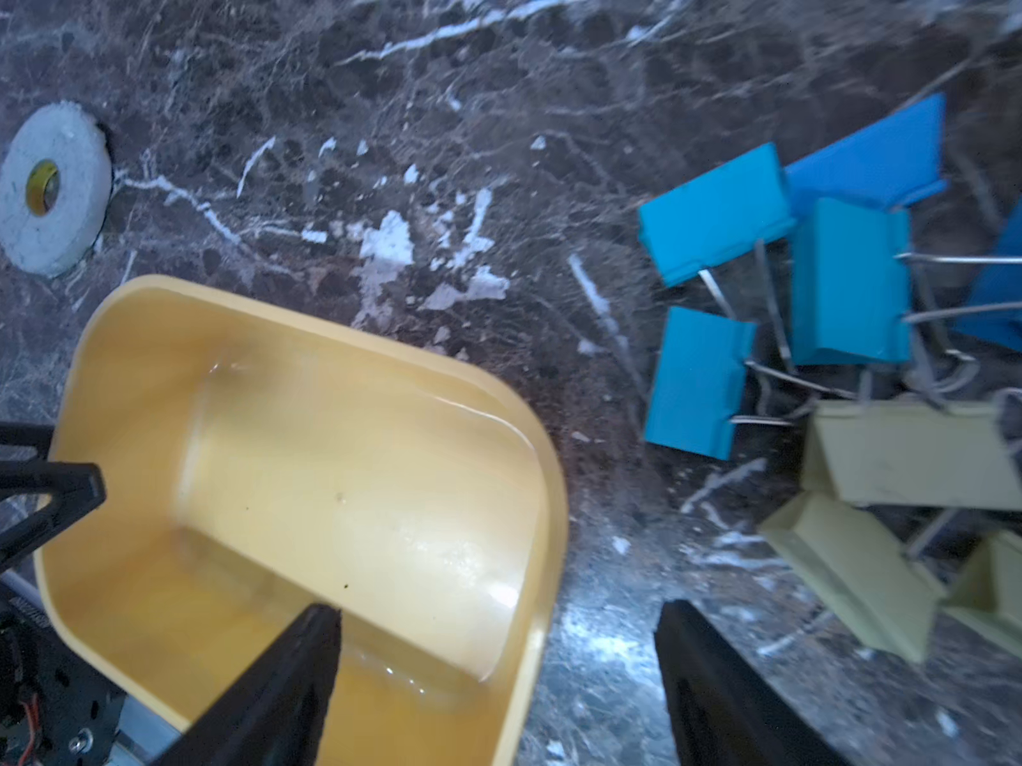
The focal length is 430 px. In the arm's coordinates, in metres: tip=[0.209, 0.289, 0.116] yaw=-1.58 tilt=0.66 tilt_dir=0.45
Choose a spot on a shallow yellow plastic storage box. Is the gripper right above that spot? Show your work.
Shallow yellow plastic storage box: pixel (320, 464)
Where the gripper would land: (569, 532)
Error right in the picture ≈ -0.135 m
Error up in the picture ≈ 0.026 m
Picture right, in the arm's axes = (cos(yaw), sin(yaw)) = (cos(-1.58), sin(-1.58)) = (-0.009, -1.000)
Picture up, in the arm's axes = (-sin(yaw), cos(yaw)) = (1.000, -0.009)
Move = error right · picture right + error up · picture up = -0.135 · (-0.009, -1.000) + 0.026 · (1.000, -0.009) = (0.027, 0.135) m
New position = tip + move = (0.209, 0.289) + (0.027, 0.135) = (0.236, 0.424) m
Distance to move = √(0.027² + 0.135²) = 0.138 m
Lined up (within 0.02 m)? 0.138 ≥ 0.02, so no
